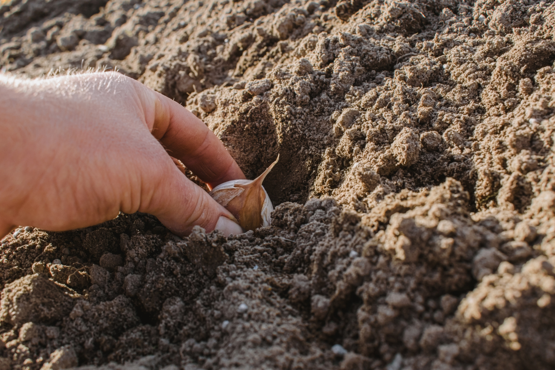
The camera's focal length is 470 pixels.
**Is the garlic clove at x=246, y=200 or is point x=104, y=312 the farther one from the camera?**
The garlic clove at x=246, y=200

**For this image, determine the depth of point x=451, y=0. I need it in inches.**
9.0 inches

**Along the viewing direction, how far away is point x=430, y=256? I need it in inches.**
5.3 inches

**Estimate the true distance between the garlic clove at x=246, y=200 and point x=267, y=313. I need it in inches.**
2.4 inches

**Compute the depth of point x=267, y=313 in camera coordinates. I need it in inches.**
5.8 inches

